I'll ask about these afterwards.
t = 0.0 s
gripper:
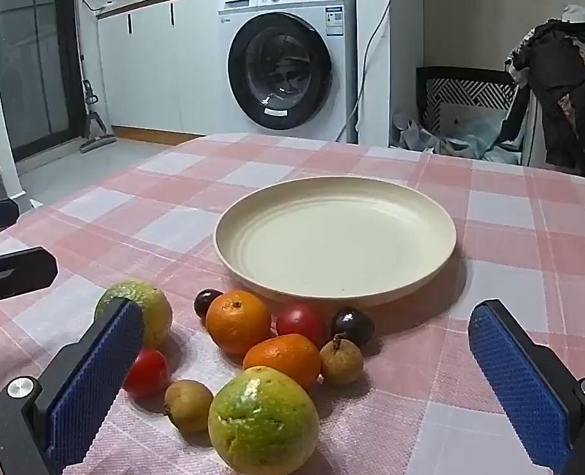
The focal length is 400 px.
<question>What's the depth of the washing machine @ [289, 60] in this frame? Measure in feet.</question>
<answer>approx. 5.4 ft</answer>
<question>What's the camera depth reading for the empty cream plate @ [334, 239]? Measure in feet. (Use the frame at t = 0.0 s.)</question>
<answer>approx. 1.1 ft</answer>
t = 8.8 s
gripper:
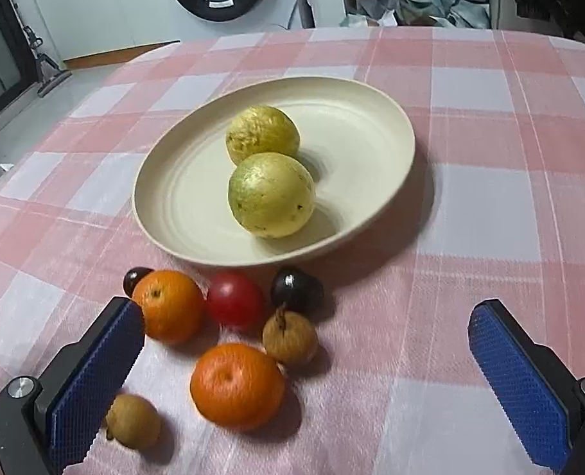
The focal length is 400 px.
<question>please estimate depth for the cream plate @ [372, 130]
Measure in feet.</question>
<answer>approx. 0.9 ft</answer>
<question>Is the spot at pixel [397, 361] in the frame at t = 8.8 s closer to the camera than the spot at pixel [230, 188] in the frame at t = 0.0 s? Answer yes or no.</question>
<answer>yes</answer>
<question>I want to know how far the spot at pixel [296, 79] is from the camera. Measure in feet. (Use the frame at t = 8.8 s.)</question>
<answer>approx. 1.0 ft</answer>
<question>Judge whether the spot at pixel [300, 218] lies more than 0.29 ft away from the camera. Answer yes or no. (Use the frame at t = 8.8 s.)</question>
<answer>yes</answer>
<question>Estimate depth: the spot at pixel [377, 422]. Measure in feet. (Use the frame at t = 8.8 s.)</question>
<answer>approx. 0.5 ft</answer>
